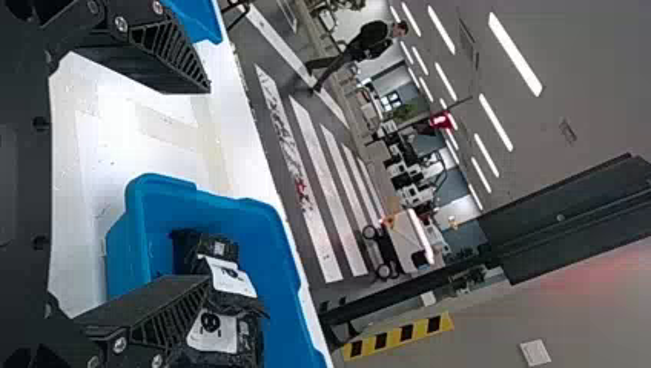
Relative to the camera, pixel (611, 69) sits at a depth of 9.0 ft.
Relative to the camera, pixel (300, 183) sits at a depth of 10.1 ft.
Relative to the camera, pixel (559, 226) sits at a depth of 4.6 ft.
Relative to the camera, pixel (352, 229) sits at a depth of 13.2 ft.
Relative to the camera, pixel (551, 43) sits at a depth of 11.1 ft.
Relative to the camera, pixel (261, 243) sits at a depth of 1.5 ft.
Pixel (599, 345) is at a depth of 6.1 ft.
